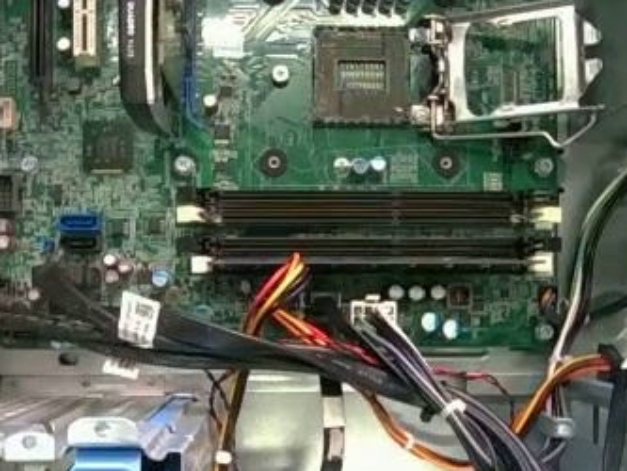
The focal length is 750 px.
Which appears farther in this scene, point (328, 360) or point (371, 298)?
point (371, 298)

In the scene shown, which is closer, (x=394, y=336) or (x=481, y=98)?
(x=394, y=336)

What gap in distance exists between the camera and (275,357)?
25.4 cm

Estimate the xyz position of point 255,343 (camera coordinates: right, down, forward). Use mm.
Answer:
(-19, 36, 246)

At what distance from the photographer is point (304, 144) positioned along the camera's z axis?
32.8cm

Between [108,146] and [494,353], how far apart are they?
7.54 inches

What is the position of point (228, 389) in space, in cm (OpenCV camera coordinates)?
(-3.1, 5.6, 26.9)

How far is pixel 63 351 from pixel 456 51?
21.3 cm

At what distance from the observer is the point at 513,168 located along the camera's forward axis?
33.3cm

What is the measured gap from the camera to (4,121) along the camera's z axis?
31.6 cm

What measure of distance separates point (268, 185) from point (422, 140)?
0.070 meters

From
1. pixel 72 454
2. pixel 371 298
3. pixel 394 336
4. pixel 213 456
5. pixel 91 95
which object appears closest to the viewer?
pixel 72 454

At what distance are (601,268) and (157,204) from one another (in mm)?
198

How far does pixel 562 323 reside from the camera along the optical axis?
32.4 centimetres

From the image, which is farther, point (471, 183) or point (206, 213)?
point (471, 183)

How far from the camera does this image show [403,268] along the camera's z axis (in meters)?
0.321

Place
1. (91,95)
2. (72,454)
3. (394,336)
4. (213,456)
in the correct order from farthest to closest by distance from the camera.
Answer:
(91,95)
(394,336)
(213,456)
(72,454)

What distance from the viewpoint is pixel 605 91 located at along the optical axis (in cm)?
30.8

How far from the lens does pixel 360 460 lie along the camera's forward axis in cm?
33.2

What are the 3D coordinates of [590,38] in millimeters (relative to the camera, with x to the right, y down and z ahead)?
(111, -78, 314)

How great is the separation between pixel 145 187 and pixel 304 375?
0.107m

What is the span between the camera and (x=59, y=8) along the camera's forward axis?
324mm

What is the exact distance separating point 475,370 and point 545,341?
3.2 cm
